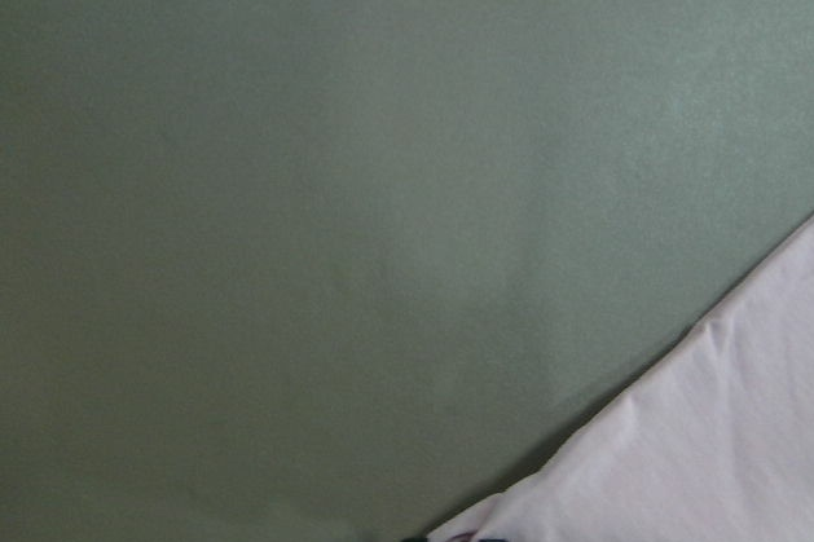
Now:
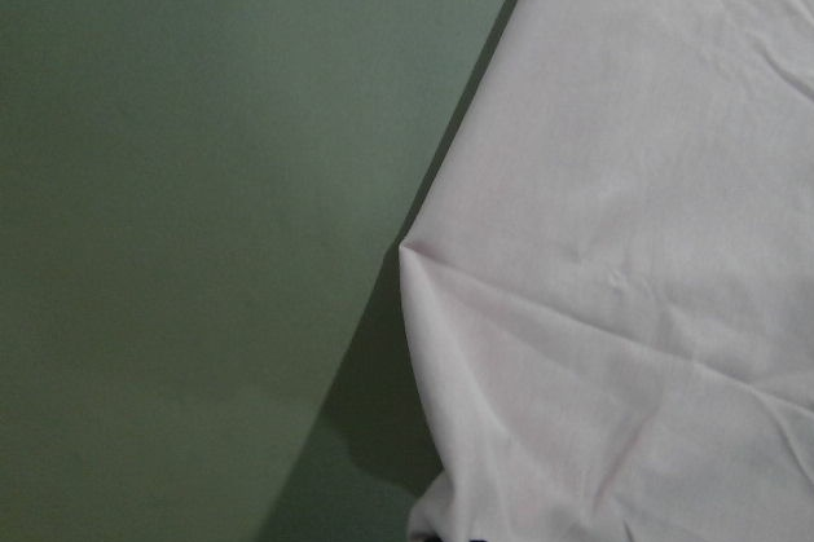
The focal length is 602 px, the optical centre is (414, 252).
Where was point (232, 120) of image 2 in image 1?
[288, 152]
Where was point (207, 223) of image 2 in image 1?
[245, 272]
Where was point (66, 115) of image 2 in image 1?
[94, 129]
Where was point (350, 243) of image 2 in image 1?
[414, 312]
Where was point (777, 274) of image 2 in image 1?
out of view
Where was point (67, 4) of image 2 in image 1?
[112, 0]
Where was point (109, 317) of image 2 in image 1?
[114, 378]
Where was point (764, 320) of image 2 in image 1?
out of view
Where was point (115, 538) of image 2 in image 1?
out of view
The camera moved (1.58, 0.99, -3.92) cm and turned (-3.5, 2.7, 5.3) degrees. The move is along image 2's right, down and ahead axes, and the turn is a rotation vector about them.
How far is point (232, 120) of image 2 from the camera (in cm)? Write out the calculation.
Same point in image 1: (288, 152)
Lens distortion: small
With the camera's turn undone = (288, 152) rotated by (3.5, -2.7, -5.3) degrees = (246, 126)
Disparity in x = 246 − 232 = 14 px
Pixels from centre = 246 − 414 = -168 px
Depth = (focal length × move right − pixels from centre × move ahead) / disparity = (602 × 1.58 − (-168) × (-3.92)) / 14 = (951.16 − 658.56) / 14 = 292.6 / 14 = 20.9 cm
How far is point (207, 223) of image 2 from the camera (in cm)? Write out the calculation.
Same point in image 1: (245, 272)
Lens distortion: small
With the camera's turn undone = (245, 272) rotated by (3.5, -2.7, -5.3) degrees = (215, 252)
Disparity in y = 252 − 223 = 29 px
Pixels from centre = 252 − 252 = 0 px
Depth = (focal length × move down − pixels from centre × move ahead) / disparity = (602 × 0.99 − 0 × (-3.92)) / 29 = (595.98 − 0) / 29 = 595.98 / 29 = 20.6 cm
